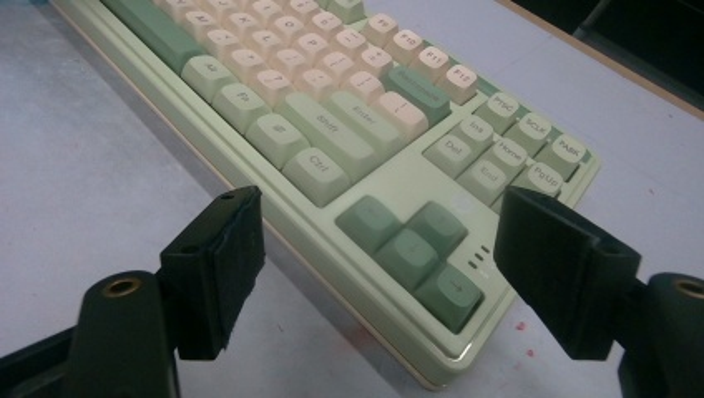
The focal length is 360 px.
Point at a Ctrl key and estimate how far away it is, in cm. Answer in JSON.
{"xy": [314, 173], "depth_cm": 13.8}
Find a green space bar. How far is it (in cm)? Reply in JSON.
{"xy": [150, 24], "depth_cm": 17.1}
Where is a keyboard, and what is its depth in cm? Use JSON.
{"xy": [329, 108], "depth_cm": 16.6}
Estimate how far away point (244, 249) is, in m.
0.084
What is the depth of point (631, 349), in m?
0.064
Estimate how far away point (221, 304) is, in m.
0.071
